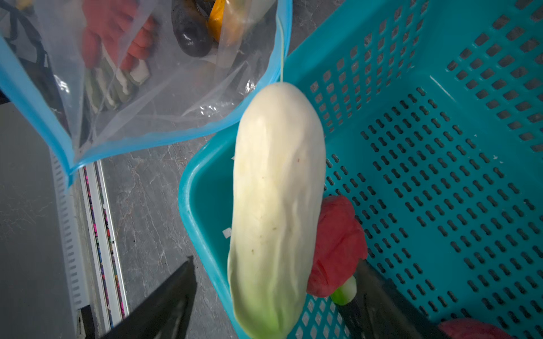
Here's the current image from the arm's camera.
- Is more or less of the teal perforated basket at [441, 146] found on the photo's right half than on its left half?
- More.
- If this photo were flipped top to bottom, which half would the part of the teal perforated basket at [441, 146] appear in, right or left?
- Right.
